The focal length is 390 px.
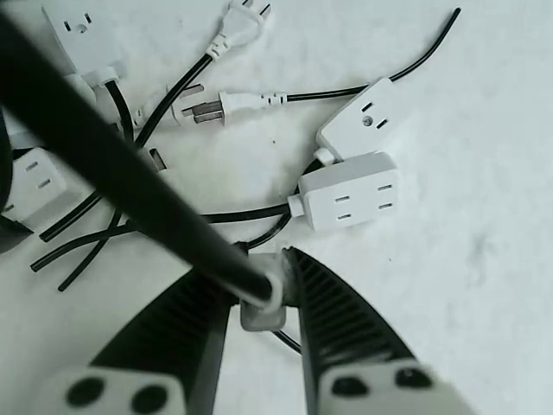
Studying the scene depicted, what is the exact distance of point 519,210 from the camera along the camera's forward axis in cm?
22.0

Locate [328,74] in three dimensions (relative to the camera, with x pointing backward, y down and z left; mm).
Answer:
(-236, -80, -27)

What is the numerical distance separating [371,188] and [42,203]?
17.5 centimetres

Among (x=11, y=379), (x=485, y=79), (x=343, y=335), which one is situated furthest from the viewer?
(x=485, y=79)

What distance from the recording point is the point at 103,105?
0.23 metres

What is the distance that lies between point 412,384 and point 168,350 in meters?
0.05

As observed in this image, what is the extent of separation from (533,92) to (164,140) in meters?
0.22

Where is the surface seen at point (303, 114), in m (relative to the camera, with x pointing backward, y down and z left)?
(-0.231, -0.055, -0.012)

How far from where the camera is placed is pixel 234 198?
22.0 centimetres

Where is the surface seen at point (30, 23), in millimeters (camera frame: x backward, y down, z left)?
(-242, -115, 159)

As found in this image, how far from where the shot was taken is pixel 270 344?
8.07 inches

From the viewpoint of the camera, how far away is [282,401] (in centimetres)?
20.0

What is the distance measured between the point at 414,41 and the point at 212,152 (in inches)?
5.56

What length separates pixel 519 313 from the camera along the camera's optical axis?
0.686 ft

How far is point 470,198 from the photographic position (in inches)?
8.73

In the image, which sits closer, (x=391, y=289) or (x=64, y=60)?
(x=391, y=289)

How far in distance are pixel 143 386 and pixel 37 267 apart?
157 millimetres

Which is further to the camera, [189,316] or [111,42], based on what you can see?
[111,42]

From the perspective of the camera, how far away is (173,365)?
8.3 cm

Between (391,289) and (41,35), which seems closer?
(391,289)

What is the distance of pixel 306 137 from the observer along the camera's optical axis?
228mm

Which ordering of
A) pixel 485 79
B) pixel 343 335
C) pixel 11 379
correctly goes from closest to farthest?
pixel 343 335
pixel 11 379
pixel 485 79

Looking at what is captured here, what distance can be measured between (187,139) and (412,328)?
0.536 feet
